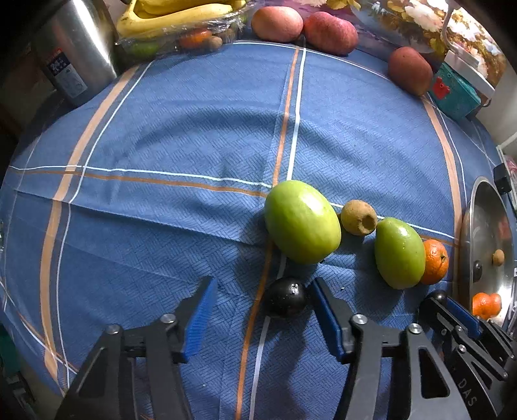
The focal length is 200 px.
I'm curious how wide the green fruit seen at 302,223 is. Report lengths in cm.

3.6

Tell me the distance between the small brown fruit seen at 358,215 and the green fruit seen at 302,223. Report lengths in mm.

44

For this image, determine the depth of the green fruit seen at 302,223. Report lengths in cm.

9.6

